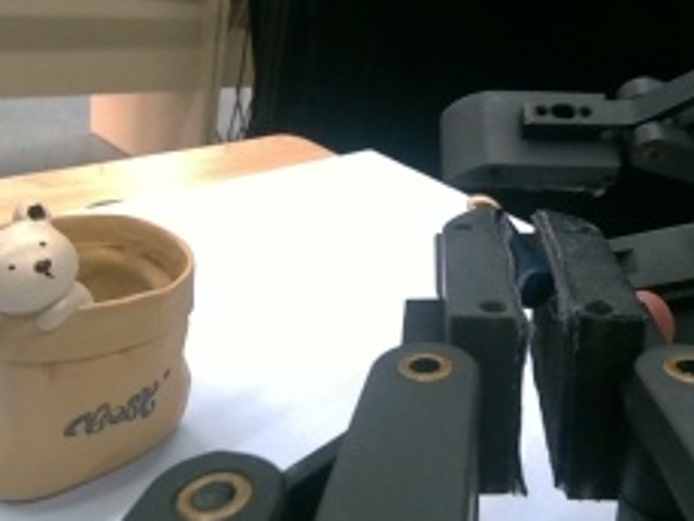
<question>does the point at (416, 440) sit closer to the lens than the cup at (59, 377) does</question>
<answer>yes</answer>
<question>What's the range from the camera to the point at (492, 486)?</question>
<answer>0.085 m</answer>
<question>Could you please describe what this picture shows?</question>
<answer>A dark robotic gripper is holding a small dark blue object over a table with a white sheet on it, next to a tan pot decorated with a little white bear.</answer>
<question>What depth does the camera see the point at (347, 283) at?</question>
<answer>0.415 m</answer>
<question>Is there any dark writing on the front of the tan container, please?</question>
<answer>Yes, there is dark, script-like writing on its front.</answer>
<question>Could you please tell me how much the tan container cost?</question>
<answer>Sorry, the photo can't tell me that.</answer>
<question>Tell me the distance from the viewpoint to the point at (334, 62).</question>
<answer>1.508 m</answer>
